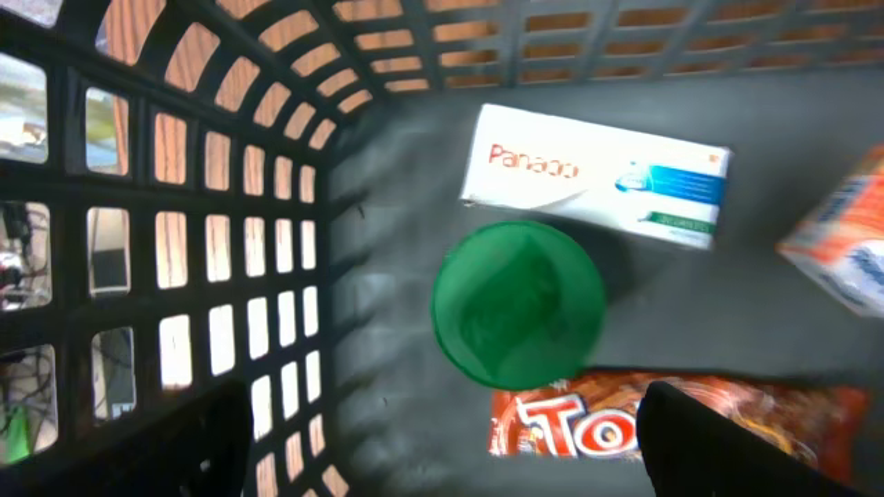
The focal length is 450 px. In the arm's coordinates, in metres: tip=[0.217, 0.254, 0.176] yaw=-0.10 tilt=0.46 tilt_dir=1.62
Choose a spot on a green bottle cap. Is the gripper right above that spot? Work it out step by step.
Green bottle cap: pixel (518, 304)
Going straight down, the gripper lands at: (457, 341)
Offset right in the picture ≈ 0.022 m
Offset up in the picture ≈ 0.014 m
Picture right, in the arm's axes = (cos(yaw), sin(yaw)) = (cos(-0.10), sin(-0.10)) = (0.995, -0.100)
Picture up, in the arm's axes = (-sin(yaw), cos(yaw)) = (0.100, 0.995)
Move = offset right × picture right + offset up × picture up = 0.022 × (0.995, -0.100) + 0.014 × (0.100, 0.995) = (0.023, 0.012) m
Target = tip + move = (0.217, 0.254) + (0.023, 0.012) = (0.240, 0.266) m
Distance to move = √(0.023² + 0.012²) = 0.026 m
Lined up (within 0.02 m)? 0.026 ≥ 0.02, so no
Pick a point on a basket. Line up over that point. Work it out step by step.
Basket: pixel (207, 207)
Going straight down, the gripper lands at: (457, 341)
Offset right in the picture ≈ -0.091 m
Offset up in the picture ≈ 0.048 m
Picture right, in the arm's axes = (cos(yaw), sin(yaw)) = (cos(-0.10), sin(-0.10)) = (0.995, -0.100)
Picture up, in the arm's axes = (-sin(yaw), cos(yaw)) = (0.100, 0.995)
Move = offset right × picture right + offset up × picture up = -0.091 × (0.995, -0.100) + 0.048 × (0.100, 0.995) = (-0.086, 0.057) m
Target = tip + move = (0.217, 0.254) + (-0.086, 0.057) = (0.131, 0.311) m
Distance to move = √((-0.086)² + 0.057²) = 0.103 m
Lined up before the move (within 0.02 m)? 0.103 ≥ 0.02, so no
